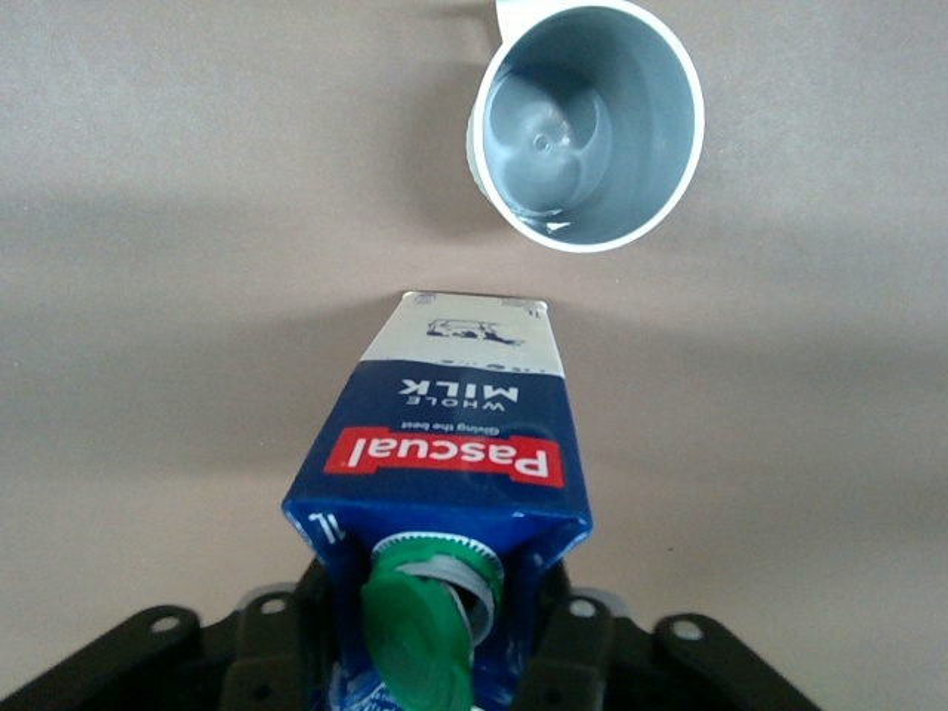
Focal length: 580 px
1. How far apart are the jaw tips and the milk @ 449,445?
about 0.047 metres
